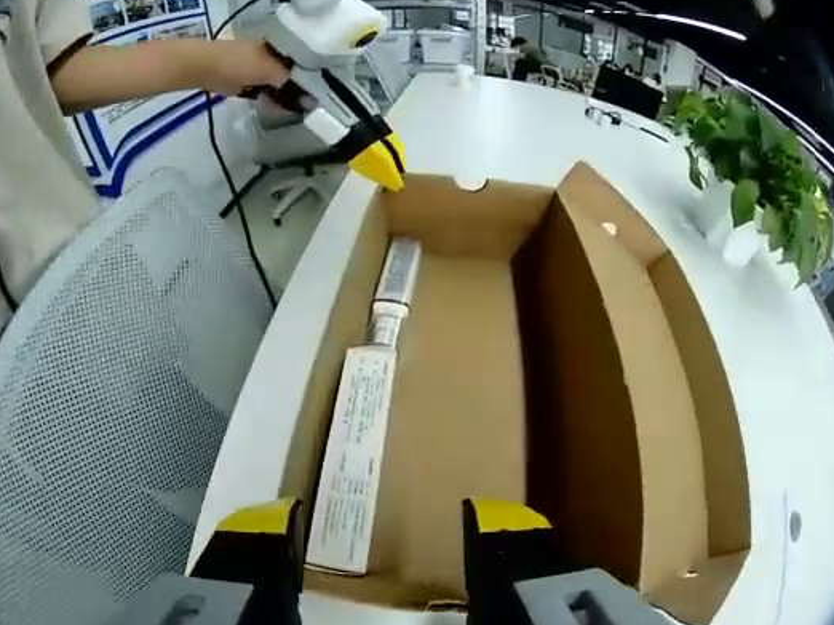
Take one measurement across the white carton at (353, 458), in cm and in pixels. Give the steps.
Physical size ≈ 2.7 cm
Edges: (325, 454), (381, 462)
Size in pixels = √((381 - 325)² + (462 - 454)²) = 57 px
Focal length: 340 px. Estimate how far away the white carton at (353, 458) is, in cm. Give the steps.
Depth = focal length · physical size / size in pixels = 340 · 2.7 / 57 = 16.1 cm
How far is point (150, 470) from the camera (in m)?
0.199
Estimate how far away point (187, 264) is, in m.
0.229
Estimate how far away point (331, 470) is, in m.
0.149
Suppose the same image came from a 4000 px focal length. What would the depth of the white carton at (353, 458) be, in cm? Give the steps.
Depth = focal length · physical size / size in pixels = 4000 · 2.7 / 57 = 189.5 cm
